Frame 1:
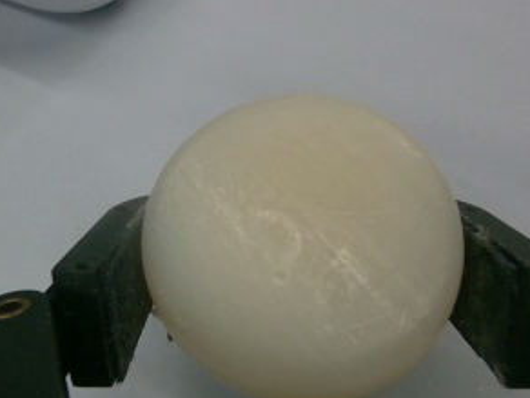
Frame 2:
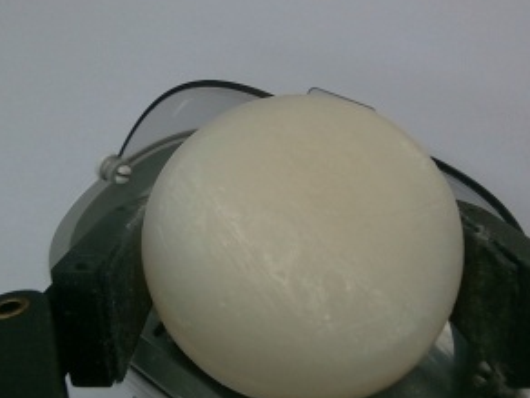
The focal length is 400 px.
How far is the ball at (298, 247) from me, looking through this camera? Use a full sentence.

Looking through the camera, the ball at (298, 247) is about 7.0cm away.

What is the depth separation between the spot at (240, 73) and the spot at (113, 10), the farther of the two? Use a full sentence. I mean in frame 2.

Along the optical axis, the spot at (113, 10) lies beyond the spot at (240, 73) by 4.5cm.

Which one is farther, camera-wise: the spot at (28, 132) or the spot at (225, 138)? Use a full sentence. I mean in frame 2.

Ranking the spot at (28, 132) and the spot at (225, 138) by depth, the farther comes out as the spot at (28, 132).

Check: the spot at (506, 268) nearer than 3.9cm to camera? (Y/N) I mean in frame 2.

N.

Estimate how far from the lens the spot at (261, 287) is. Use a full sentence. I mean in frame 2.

The distance between the lens and the spot at (261, 287) is 6.8cm.

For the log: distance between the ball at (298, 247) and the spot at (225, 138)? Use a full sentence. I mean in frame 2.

Measured in 3D, the distance from the ball at (298, 247) to the spot at (225, 138) is 2.7cm.

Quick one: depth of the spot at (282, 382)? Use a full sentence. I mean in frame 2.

The z-distance from the camera to the spot at (282, 382) is 6.6cm.

